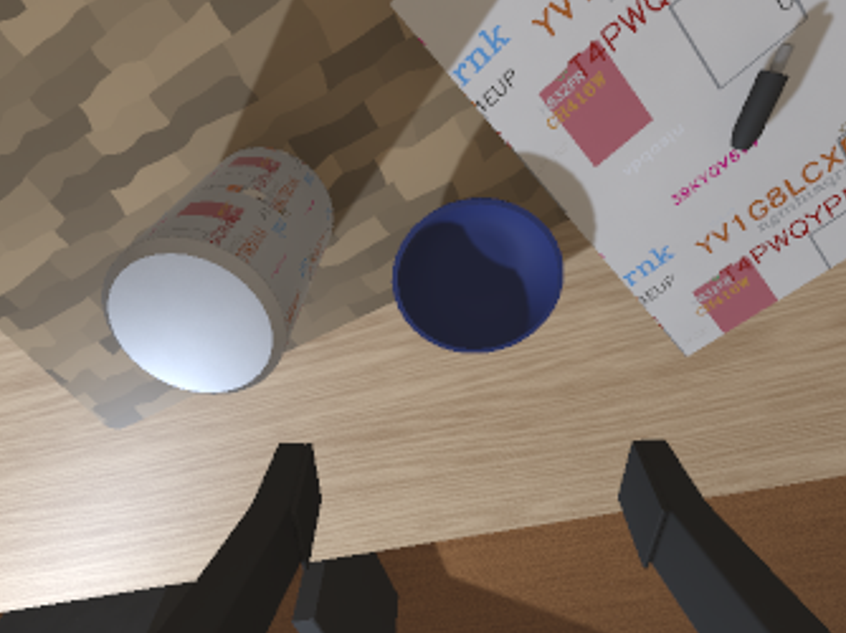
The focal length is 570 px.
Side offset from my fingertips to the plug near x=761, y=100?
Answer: Right 13.1cm
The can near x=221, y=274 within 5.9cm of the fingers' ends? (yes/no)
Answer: No
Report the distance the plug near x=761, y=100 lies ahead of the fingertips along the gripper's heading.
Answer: 16.3cm
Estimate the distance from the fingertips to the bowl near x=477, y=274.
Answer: 19.4cm
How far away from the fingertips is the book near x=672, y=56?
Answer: 21.1cm
